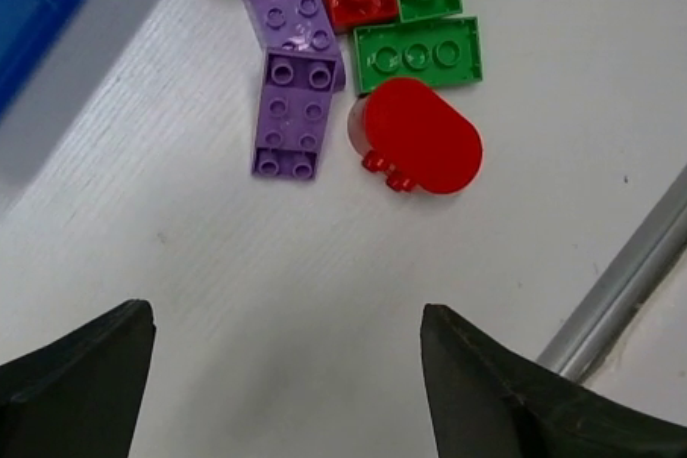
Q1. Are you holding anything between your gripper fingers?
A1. No, there is nothing between the fingers.

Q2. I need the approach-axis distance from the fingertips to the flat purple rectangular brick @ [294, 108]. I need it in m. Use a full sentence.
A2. Projected onto the approach axis, the distance from the fingertips to the flat purple rectangular brick @ [294, 108] comes to 0.136 m.

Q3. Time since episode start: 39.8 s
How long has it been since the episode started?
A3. It has been 39.8 seconds since the episode started.

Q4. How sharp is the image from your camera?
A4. Slightly soft and grainy

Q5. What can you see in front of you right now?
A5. Several purple, green and red plastic toy bricks lie on a pale surface beyond two dark gripper fingers, with a blue object in one corner and a grey metallic strip along one side.

